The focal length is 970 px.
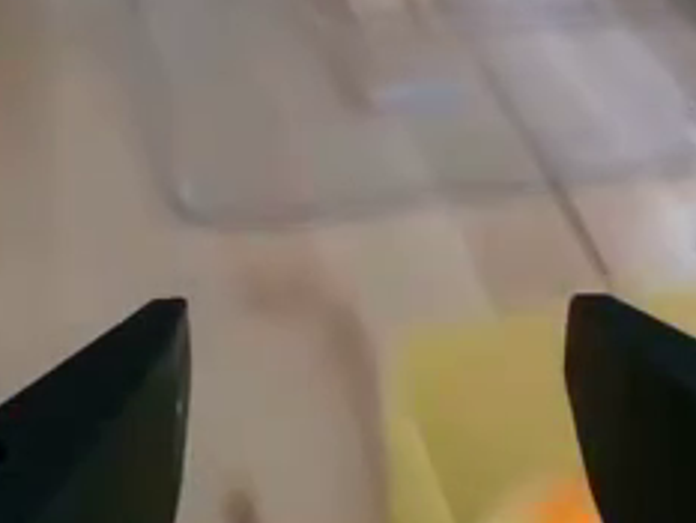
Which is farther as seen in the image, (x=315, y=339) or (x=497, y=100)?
(x=497, y=100)

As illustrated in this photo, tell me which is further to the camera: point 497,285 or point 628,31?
point 628,31

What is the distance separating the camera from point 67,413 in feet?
0.252

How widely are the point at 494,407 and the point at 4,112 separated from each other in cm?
21.8

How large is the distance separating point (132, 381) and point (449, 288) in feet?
0.816

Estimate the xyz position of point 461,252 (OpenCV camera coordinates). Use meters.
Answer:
(0.039, -0.004, 0.338)

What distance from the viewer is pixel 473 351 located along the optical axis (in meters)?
0.236

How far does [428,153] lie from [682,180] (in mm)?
100

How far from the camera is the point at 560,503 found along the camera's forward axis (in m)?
0.244

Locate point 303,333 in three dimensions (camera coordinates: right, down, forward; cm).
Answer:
(-1.4, 2.2, 30.6)

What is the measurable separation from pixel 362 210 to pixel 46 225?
109mm

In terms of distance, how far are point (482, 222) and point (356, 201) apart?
0.149ft

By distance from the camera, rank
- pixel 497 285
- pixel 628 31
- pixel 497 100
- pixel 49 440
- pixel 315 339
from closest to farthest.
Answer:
pixel 49 440, pixel 315 339, pixel 497 285, pixel 497 100, pixel 628 31

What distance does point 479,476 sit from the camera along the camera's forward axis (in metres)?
0.247

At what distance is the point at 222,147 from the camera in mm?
360

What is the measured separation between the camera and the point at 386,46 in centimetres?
41.8

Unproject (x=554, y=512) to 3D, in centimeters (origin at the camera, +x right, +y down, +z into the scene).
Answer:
(5.0, 6.0, 24.3)

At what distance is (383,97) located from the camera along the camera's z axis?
39.4 cm

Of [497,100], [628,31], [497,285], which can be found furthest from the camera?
[628,31]

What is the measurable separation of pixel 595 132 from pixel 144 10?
0.198 metres

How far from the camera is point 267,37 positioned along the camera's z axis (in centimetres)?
41.3

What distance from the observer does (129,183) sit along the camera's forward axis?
0.341m
